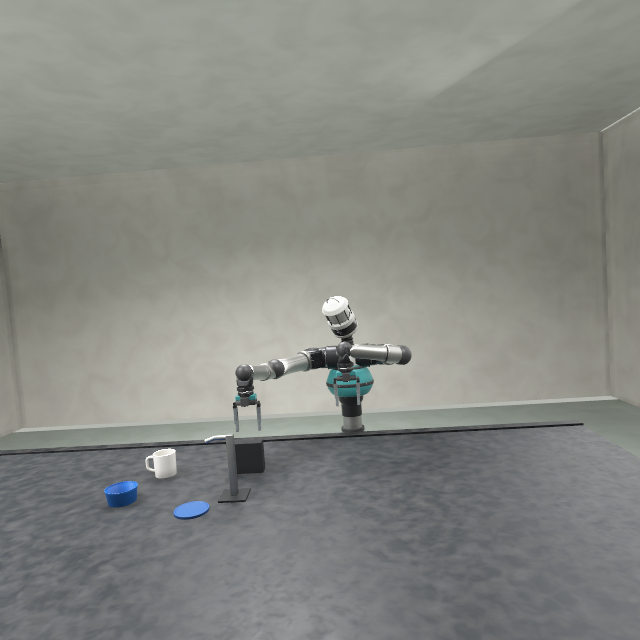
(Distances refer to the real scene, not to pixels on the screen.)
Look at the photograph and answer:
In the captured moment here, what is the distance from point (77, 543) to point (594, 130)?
20.277 feet

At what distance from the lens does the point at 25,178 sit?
5.771m

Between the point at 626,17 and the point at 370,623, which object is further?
the point at 626,17

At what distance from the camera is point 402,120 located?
4643 millimetres

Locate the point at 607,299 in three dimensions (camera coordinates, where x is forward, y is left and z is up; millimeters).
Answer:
(5894, -3503, 250)

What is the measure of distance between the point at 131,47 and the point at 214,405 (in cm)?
430.4

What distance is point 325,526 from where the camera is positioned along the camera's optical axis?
1.423m

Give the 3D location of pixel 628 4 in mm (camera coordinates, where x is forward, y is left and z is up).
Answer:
(2867, -1829, 1870)

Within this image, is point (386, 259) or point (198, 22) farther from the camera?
point (386, 259)

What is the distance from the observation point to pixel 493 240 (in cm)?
591.7

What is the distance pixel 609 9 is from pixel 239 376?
3095 mm

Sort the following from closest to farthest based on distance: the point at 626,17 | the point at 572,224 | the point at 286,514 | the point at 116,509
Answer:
the point at 286,514 < the point at 116,509 < the point at 626,17 < the point at 572,224

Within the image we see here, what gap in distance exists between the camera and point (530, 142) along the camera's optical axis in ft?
19.075

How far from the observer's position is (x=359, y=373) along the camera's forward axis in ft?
7.835

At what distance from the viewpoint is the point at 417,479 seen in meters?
1.714

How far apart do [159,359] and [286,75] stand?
400.9 centimetres

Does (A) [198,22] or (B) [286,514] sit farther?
(A) [198,22]

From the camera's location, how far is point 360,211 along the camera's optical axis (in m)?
5.977

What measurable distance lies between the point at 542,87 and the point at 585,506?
3787mm

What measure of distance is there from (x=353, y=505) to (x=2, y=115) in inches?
163.47

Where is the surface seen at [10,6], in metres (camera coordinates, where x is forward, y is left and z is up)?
(2.477, 1.585, 1.605)

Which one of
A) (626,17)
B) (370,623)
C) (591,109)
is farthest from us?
(591,109)

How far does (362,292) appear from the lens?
604.5 centimetres
